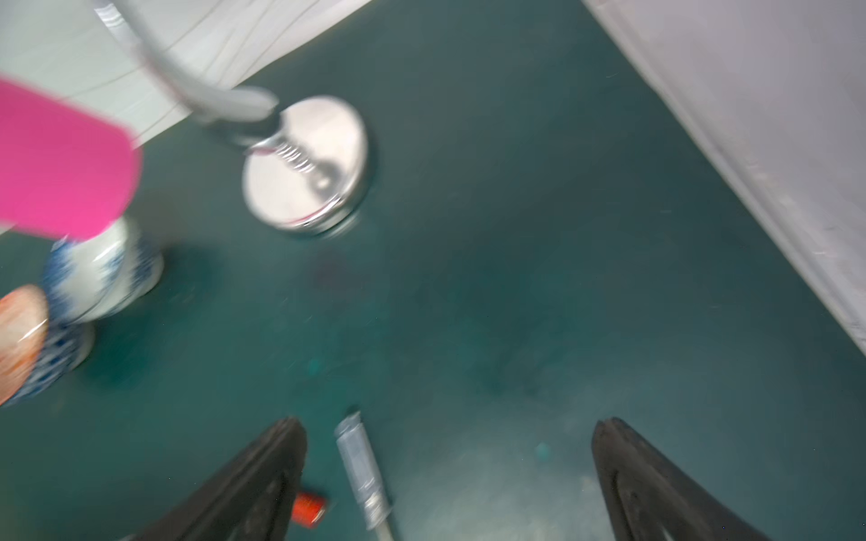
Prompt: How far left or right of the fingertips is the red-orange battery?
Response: 0.115 meters left

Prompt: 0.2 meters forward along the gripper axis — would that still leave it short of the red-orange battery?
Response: No

